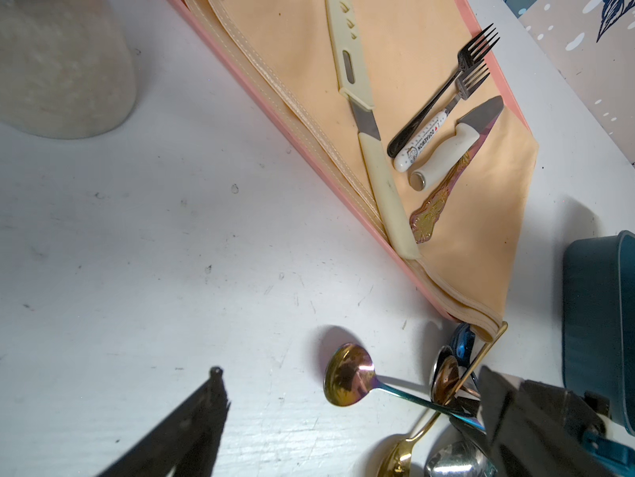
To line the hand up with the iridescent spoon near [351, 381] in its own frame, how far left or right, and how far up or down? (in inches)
left by 0.1 in, down by 3.3 in
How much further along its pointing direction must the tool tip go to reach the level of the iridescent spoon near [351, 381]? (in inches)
2.4 in
